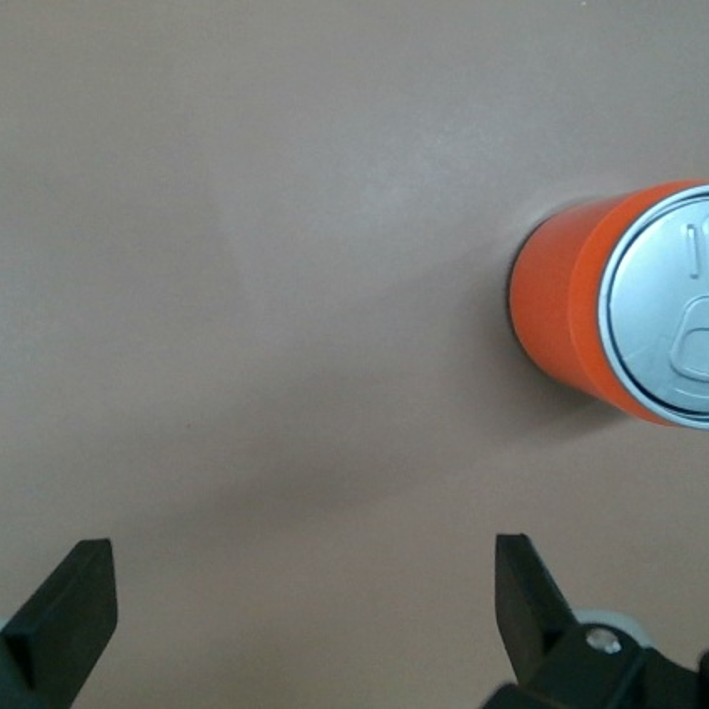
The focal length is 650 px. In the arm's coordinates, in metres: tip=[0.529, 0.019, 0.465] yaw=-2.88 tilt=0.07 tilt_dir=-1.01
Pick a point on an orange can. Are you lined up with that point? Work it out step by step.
Orange can: pixel (676, 300)
Going straight down, the gripper lands at: (342, 345)
Offset right in the picture ≈ 0.227 m
Offset up in the picture ≈ 0.050 m
Picture right, in the arm's axes = (cos(yaw), sin(yaw)) = (cos(-2.88), sin(-2.88)) = (-0.966, -0.259)
Picture up, in the arm's axes = (-sin(yaw), cos(yaw)) = (0.259, -0.966)
Move = offset right * picture right + offset up * picture up = 0.227 * (-0.966, -0.259) + 0.050 * (0.259, -0.966) = (-0.206, -0.107) m
Target = tip + move = (0.529, 0.019) + (-0.206, -0.107) = (0.323, -0.088) m
Distance to move = sqrt((-0.206)^2 + (-0.107)^2) = 0.232 m
Lined up (within 0.02 m)? 0.232 >= 0.02, so no
